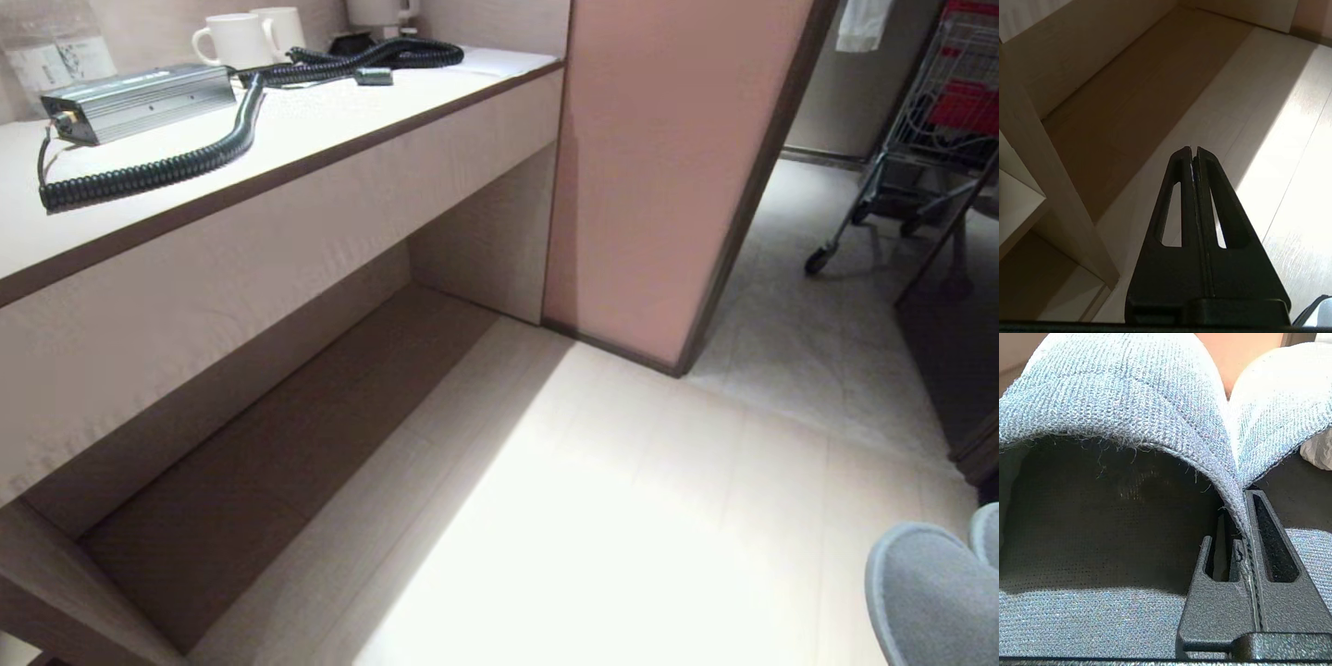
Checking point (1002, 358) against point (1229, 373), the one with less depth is point (1229, 373).
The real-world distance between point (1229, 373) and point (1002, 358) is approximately 0.90 meters.
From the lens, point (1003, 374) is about 1.29 meters away.
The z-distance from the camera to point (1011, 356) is 1.31 meters.
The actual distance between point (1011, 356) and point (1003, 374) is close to 0.09 meters.
